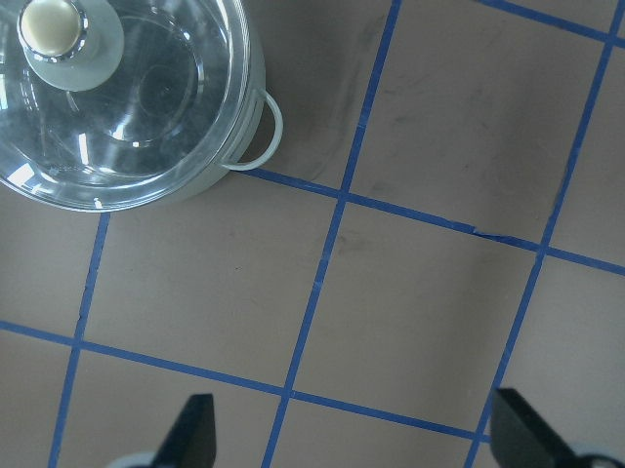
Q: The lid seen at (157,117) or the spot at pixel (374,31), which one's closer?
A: lid seen at (157,117)
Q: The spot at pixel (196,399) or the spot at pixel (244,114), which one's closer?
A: spot at pixel (196,399)
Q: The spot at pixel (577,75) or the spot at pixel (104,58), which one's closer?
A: spot at pixel (104,58)
